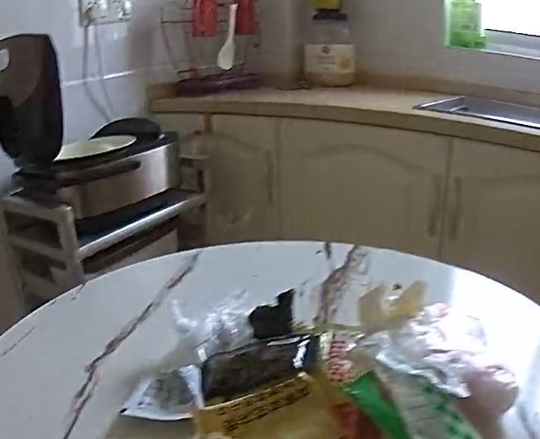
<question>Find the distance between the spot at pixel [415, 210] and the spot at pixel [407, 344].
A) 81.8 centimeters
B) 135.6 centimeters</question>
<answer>A</answer>
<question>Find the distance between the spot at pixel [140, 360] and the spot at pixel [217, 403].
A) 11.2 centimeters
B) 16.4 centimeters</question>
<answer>A</answer>
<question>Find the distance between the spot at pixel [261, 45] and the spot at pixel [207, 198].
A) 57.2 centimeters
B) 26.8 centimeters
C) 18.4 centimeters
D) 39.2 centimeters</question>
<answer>A</answer>
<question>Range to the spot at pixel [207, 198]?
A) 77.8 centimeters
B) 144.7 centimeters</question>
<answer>B</answer>
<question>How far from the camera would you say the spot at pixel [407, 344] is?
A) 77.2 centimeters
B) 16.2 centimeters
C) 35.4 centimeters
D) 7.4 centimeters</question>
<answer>C</answer>
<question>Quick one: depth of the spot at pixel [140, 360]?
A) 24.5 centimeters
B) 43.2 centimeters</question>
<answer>B</answer>
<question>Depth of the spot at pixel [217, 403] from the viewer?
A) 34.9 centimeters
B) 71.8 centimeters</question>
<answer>A</answer>
